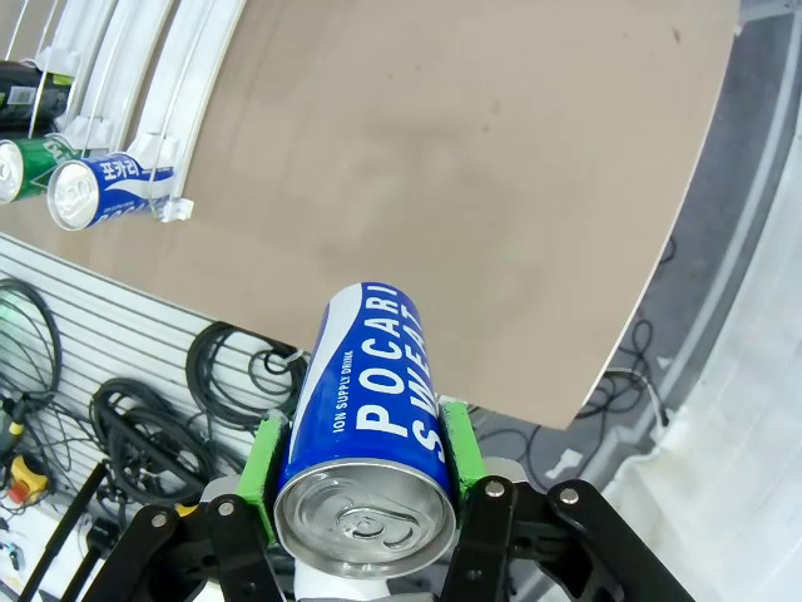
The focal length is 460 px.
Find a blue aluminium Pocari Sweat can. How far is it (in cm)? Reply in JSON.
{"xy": [364, 504], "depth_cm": 10.9}
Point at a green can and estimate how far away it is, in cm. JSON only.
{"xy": [29, 162], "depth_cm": 25.4}
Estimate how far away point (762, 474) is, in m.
0.924
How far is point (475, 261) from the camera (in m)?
0.429
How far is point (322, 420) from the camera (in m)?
0.117
